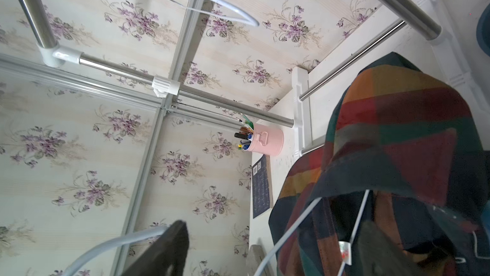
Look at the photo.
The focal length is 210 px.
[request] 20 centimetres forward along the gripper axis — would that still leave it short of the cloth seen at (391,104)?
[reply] nope
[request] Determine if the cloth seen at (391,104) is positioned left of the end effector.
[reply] nope
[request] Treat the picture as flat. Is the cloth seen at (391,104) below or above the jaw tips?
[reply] above
